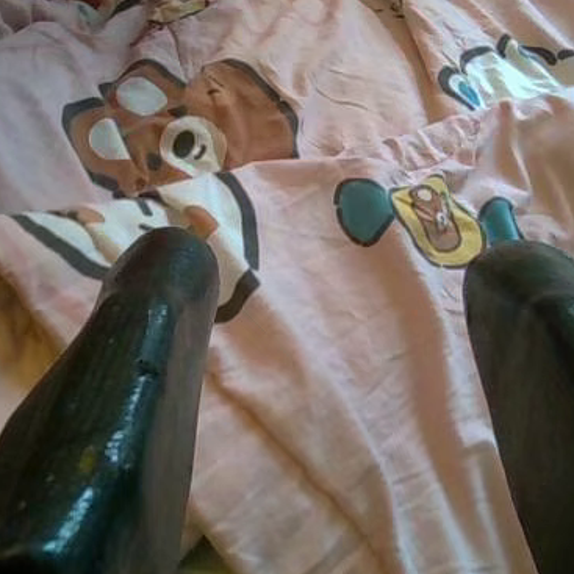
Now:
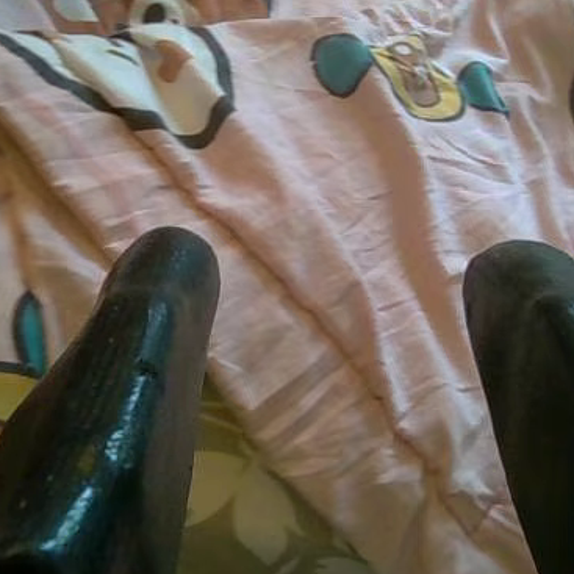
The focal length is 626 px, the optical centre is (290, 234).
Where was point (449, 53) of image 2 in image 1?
[472, 186]
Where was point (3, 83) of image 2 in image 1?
[41, 284]
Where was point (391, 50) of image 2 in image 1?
[413, 195]
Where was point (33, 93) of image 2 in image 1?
[68, 288]
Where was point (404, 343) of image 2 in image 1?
[420, 520]
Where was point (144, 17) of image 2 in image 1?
[174, 146]
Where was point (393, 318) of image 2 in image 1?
[409, 491]
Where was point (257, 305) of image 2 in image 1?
[277, 493]
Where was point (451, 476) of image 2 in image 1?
out of view
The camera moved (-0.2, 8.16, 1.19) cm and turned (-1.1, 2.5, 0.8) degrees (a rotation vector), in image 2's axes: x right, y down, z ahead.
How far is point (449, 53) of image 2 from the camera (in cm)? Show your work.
In image 1: (472, 186)
Lens distortion: small
Without the rotation = (472, 186) rotated by (1.1, -2.5, -0.8) degrees = (442, 172)
Parallax in y = 172 - 53 = 119 px
Pixels from centre = 172 - 234 = -62 px
Depth = (focal length * move down - pixels from centre * move ahead) / parallax = (626 * 8.16 - (-62) * 1.19) / 119 = (5108.16 - (-73.78)) / 119 = 5181.94 / 119 = 43.5 cm
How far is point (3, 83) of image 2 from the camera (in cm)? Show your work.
In image 1: (41, 284)
Lens distortion: small
Without the rotation = (41, 284) rotated by (1.1, -2.5, -0.8) degrees = (10, 276)
Parallax in y = 276 - 83 = 193 px
Pixels from centre = 276 - 234 = 42 px
Depth = (focal length * move down - pixels from centre * move ahead) / parallax = (626 * 8.16 - 42 * 1.19) / 193 = (5108.16 - 49.98) / 193 = 5058.18 / 193 = 26.2 cm
